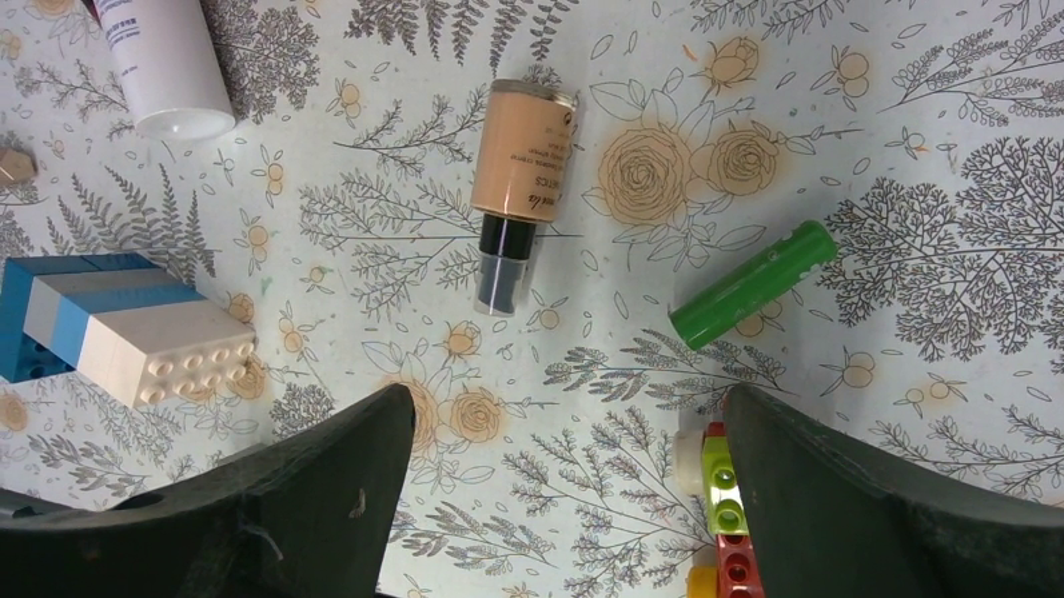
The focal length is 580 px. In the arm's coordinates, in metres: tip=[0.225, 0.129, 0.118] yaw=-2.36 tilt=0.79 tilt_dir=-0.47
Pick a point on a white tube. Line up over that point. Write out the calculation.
White tube: at (160, 59)
Where the gripper would land: (650, 331)
Gap right in the image ≈ -0.225 m
Gap up in the image ≈ 0.127 m
Image right, in the arm's axes = (cos(yaw), sin(yaw)) = (cos(-2.36), sin(-2.36)) = (-0.710, -0.704)
Image up, in the arm's axes = (-sin(yaw), cos(yaw)) = (0.704, -0.710)
Move = gap right × image right + gap up × image up = -0.225 × (-0.710, -0.704) + 0.127 × (0.704, -0.710) = (0.249, 0.068) m
Target = tip + move = (0.225, 0.129) + (0.249, 0.068) = (0.474, 0.197) m
Distance to move = √(0.249² + 0.068²) = 0.258 m
Lined up before the move (within 0.02 m)? 0.258 ≥ 0.02, so no
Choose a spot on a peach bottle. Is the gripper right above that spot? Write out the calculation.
Peach bottle: at (523, 150)
Where the gripper would land: (650, 331)
Gap right in the image ≈ -0.043 m
Gap up in the image ≈ 0.075 m
Image right, in the arm's axes = (cos(yaw), sin(yaw)) = (cos(-2.36), sin(-2.36)) = (-0.710, -0.704)
Image up, in the arm's axes = (-sin(yaw), cos(yaw)) = (0.704, -0.710)
Move = gap right × image right + gap up × image up = -0.043 × (-0.710, -0.704) + 0.075 × (0.704, -0.710) = (0.083, -0.023) m
Target = tip + move = (0.225, 0.129) + (0.083, -0.023) = (0.308, 0.106) m
Distance to move = √(0.083² + (-0.023)²) = 0.086 m
Lined up (within 0.02 m)? 0.086 ≥ 0.02, so no
